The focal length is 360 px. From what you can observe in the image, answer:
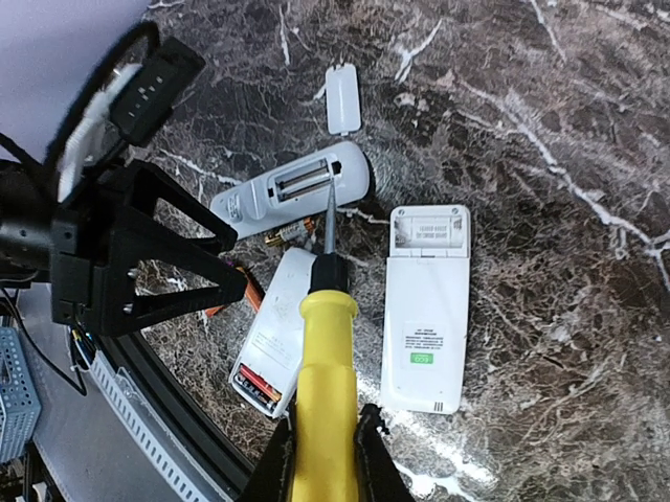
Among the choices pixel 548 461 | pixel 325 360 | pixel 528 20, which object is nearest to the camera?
pixel 325 360

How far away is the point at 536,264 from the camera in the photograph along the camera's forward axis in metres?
0.207

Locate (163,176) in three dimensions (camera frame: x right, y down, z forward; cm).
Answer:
(-9.9, -4.6, 20.3)

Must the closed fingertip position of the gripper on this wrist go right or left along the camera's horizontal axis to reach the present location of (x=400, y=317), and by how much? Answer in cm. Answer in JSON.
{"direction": "right", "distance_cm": 4.8}

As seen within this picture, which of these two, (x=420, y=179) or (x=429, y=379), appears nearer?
(x=429, y=379)

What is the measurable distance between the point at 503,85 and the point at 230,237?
8.85 inches

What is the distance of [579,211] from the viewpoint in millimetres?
196

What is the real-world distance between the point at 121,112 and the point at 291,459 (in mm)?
156

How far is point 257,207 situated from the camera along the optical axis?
0.907 feet

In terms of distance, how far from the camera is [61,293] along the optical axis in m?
0.136

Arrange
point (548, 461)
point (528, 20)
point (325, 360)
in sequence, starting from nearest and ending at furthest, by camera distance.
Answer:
point (325, 360) < point (548, 461) < point (528, 20)

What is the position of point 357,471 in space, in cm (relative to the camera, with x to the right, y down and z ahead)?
(0.7, 4.8, 6.9)

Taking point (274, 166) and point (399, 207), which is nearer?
point (399, 207)

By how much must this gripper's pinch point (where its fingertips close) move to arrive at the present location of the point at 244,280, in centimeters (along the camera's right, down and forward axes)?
(-4.5, -3.6, 9.9)

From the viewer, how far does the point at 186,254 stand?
0.165m

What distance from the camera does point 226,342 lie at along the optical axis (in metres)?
0.303

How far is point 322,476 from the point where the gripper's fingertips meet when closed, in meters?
0.026

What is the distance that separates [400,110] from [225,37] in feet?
0.773

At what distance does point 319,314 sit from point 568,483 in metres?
0.237

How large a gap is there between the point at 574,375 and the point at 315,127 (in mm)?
271

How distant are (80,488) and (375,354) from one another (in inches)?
22.98

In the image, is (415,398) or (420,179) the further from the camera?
(420,179)

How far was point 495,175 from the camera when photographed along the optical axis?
0.730 feet

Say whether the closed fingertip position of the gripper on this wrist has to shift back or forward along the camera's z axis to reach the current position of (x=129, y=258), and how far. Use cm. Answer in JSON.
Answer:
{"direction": "forward", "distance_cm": 5.4}

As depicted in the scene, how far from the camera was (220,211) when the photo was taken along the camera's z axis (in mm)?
290

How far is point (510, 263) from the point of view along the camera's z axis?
8.44 inches

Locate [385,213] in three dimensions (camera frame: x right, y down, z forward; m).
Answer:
(0.043, -0.027, 0.254)
